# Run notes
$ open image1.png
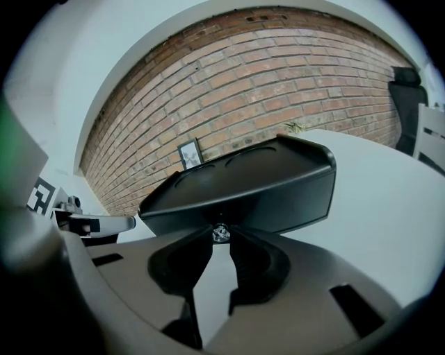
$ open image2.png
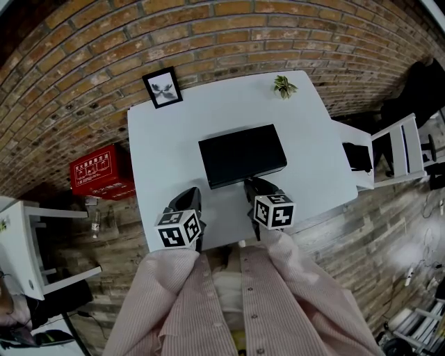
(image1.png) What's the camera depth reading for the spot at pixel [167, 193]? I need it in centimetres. 15.6
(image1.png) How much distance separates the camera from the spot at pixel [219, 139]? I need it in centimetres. 46.5
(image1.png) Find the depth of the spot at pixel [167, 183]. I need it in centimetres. 18.5
